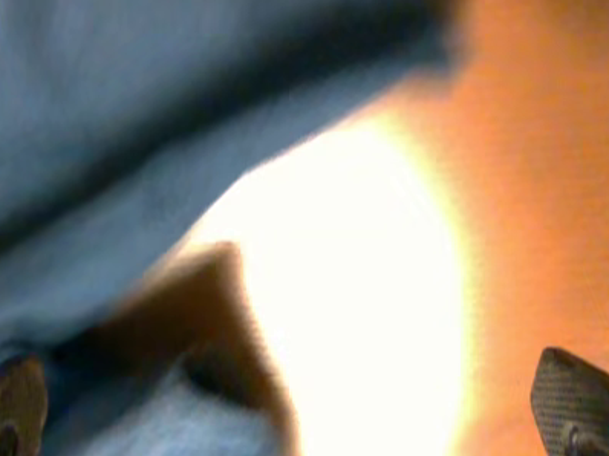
### Is it a move to the right to line the TCP up with the navy cloth at column 55, row 80? (yes/no)
No

### How big a vertical shift, in the gripper's own frame, aims the gripper at the navy cloth at column 55, row 80? Tell me briefly.
You need 4.0 cm up.

### From the fingertips, how far forward (along the gripper axis) is the navy cloth at column 55, row 80? Tell me briefly.
Close to 10.6 cm.

